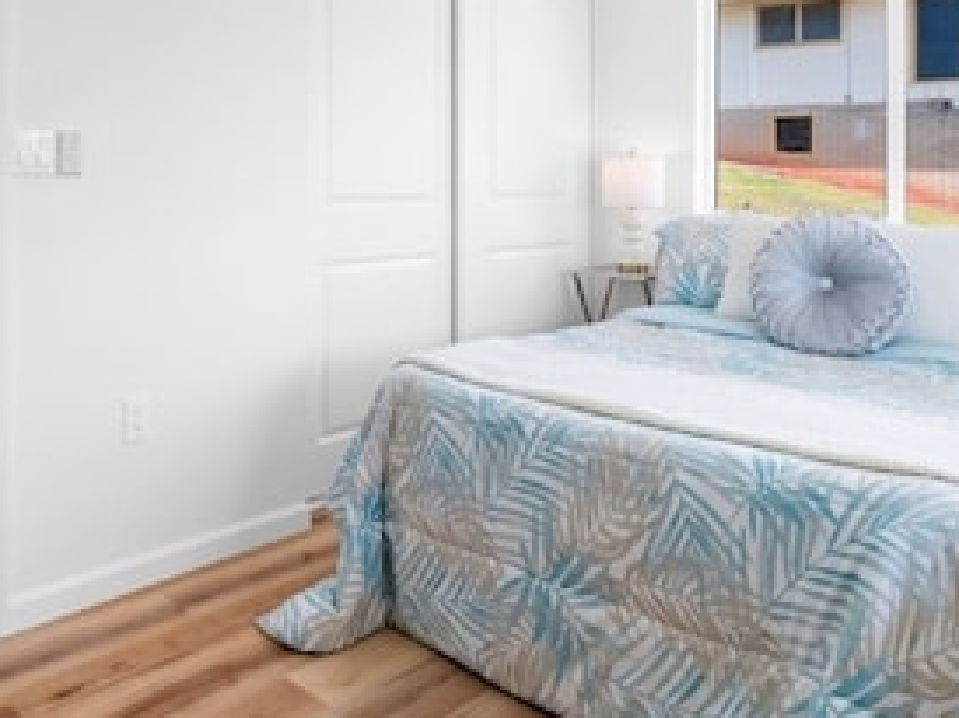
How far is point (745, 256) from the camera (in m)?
3.322
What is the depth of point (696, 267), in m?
3.553
